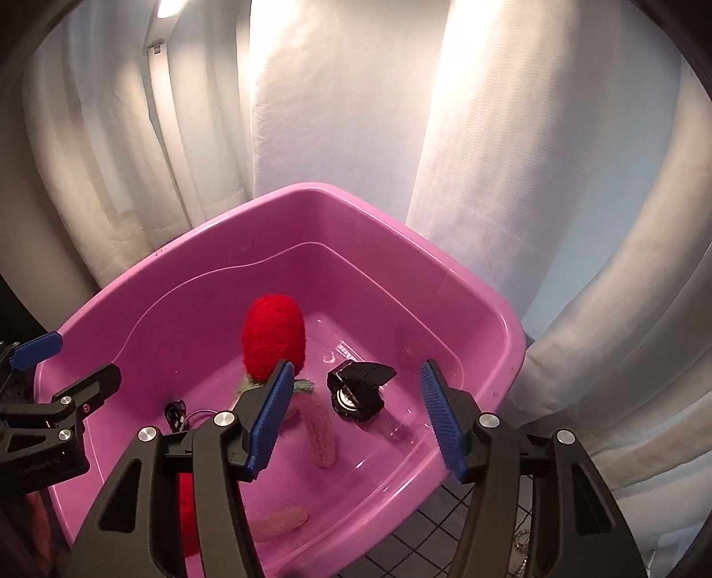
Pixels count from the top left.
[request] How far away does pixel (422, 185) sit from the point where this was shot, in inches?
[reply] 8.1 inches
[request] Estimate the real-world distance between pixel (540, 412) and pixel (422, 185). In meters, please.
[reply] 0.260 meters
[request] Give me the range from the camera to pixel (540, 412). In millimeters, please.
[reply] 231 millimeters
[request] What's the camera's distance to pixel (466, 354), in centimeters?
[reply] 19.6 centimeters
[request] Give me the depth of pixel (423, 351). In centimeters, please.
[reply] 24.3 centimeters
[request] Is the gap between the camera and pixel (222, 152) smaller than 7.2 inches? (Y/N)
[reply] N
